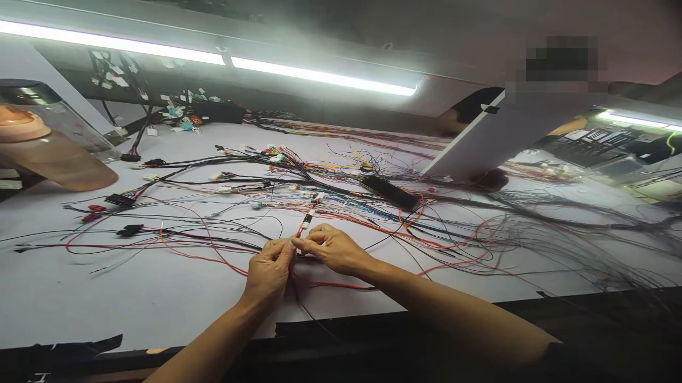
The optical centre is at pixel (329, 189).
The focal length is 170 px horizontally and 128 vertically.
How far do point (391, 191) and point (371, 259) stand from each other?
0.458 meters

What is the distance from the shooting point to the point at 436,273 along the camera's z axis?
333 millimetres

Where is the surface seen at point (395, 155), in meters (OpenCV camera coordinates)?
(0.271, -0.187, 0.692)

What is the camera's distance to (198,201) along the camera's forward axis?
0.376m

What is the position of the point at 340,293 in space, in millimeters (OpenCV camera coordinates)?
(18, 229, 280)

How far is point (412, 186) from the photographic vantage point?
21.15 inches

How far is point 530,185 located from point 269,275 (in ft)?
3.295

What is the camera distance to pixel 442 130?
119.4 cm

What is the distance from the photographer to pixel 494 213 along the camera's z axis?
511 millimetres

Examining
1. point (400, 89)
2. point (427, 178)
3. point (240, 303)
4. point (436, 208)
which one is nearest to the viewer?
point (240, 303)

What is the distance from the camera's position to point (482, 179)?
24.33 inches

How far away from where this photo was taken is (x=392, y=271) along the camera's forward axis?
0.212 meters

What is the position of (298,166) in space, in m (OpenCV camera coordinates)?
(-0.091, -0.093, 0.503)

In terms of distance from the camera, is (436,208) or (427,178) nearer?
(436,208)

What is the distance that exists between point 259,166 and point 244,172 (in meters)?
0.046

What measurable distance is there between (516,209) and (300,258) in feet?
2.337

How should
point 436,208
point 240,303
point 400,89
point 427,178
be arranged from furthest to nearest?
point 427,178
point 436,208
point 400,89
point 240,303

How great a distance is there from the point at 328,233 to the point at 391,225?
20.3 cm

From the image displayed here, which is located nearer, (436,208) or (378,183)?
(436,208)

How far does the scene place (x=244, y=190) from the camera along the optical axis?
1.371ft

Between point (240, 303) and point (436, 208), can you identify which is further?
point (436, 208)

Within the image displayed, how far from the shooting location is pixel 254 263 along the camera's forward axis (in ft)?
0.798

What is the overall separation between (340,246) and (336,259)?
0.023m
